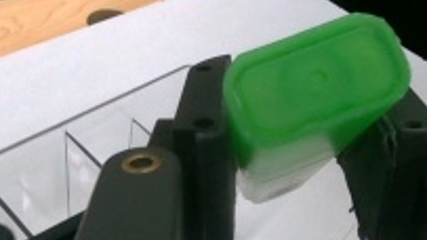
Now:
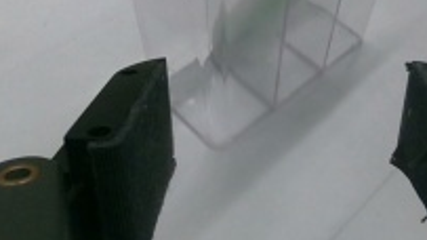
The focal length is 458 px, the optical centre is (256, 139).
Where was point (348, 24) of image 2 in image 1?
hidden
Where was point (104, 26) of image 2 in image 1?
out of view
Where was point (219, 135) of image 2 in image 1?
out of view
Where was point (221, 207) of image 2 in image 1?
out of view
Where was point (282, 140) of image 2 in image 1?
out of view
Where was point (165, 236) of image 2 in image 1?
out of view
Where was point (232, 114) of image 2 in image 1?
out of view
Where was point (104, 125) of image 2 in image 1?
on the gripper
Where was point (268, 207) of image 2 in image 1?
out of view
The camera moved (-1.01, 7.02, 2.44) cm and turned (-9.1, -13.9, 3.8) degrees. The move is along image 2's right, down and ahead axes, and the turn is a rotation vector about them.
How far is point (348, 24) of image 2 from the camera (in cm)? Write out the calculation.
In image 1: hidden, so can't triangulate
Estimated depth ≈ 25.8 cm
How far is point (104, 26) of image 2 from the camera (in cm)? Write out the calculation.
In image 1: out of view, so can't triangulate
Estimated depth ≈ 29.2 cm
